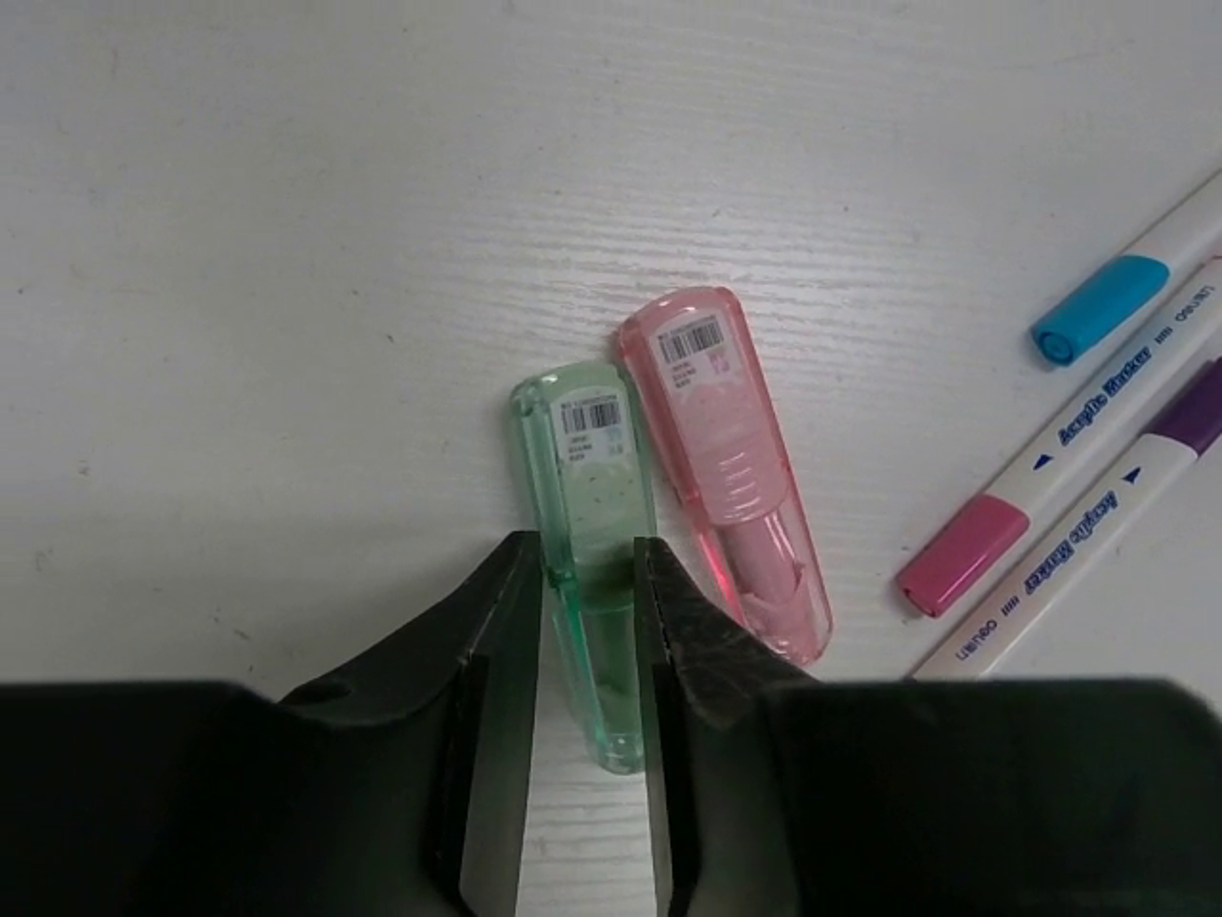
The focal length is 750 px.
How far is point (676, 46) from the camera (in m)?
0.161
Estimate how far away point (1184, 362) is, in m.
0.186
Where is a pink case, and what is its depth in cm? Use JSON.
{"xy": [690, 354], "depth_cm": 15.0}
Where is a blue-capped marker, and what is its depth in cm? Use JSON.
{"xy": [1135, 281], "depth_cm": 17.3}
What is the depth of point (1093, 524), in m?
0.176
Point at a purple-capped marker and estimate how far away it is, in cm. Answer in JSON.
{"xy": [1186, 428], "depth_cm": 17.9}
